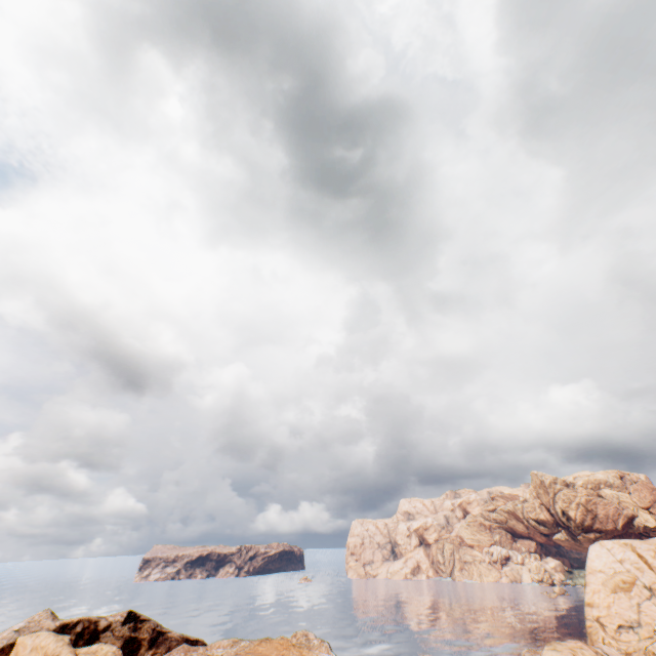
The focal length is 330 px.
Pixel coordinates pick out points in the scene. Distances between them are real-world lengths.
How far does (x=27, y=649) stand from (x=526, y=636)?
332ft

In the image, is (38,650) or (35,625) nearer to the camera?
(38,650)

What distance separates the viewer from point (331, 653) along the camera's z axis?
167 feet

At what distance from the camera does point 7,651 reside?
50.4 m

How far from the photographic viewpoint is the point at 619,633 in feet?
215

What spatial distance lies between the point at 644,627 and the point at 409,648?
46086mm

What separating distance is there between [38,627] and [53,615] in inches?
174

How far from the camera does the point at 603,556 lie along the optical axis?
75.1 metres

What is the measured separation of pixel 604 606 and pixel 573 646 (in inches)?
1645

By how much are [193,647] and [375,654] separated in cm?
4269

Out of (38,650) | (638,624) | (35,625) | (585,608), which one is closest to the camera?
(38,650)

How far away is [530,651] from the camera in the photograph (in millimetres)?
64688

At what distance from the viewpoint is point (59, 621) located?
5784 cm

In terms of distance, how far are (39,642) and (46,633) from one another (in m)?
1.68

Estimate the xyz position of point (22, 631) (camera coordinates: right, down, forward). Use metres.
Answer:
(-50.28, 49.95, 53.91)

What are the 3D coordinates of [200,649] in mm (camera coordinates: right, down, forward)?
(-19028, 47913, 48906)

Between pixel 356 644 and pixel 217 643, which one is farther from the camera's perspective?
pixel 356 644

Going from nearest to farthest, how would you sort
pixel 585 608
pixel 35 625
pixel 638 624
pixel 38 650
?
1. pixel 38 650
2. pixel 35 625
3. pixel 638 624
4. pixel 585 608

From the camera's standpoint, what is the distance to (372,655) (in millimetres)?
69188

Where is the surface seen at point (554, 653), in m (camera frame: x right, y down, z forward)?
(28.75, 41.39, 41.72)

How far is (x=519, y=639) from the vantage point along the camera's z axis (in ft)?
254

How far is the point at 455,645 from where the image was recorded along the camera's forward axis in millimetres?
74250

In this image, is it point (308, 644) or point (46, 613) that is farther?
point (46, 613)
